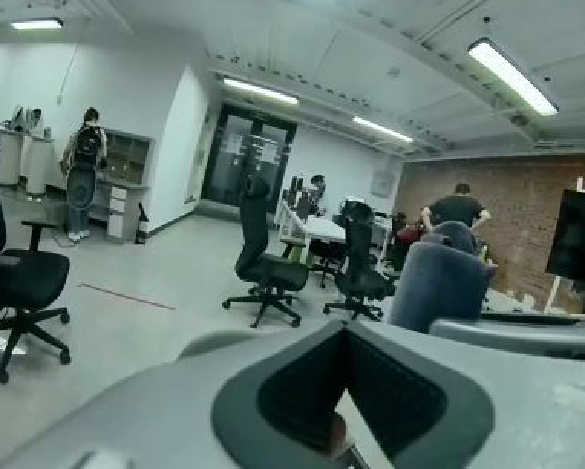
**Distance from the point at 277,22 to the cloth near 438,282? (in metres) Return JSON.**
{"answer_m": 2.98}

**Is the cloth near 438,282 out past 0.2 m from the camera? Return JSON.**
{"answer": false}

**Report the depth value at the point at 435,394. (in metres) Return JSON.**
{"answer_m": 0.06}

**Is the point at 227,256 less than 7.6 m away from where the picture was taken? Return JSON.**
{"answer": true}

**which one closer to camera, the point at 277,22 or the point at 190,166? Return JSON.**
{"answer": "point at 277,22"}

**Can you measure the point at 363,114 to the point at 227,256? (in metres) Return JSON.**
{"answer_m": 3.19}

**Between the point at 435,394 and the point at 254,388, how far is it? (in metres) Return JSON.**
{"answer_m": 0.06}

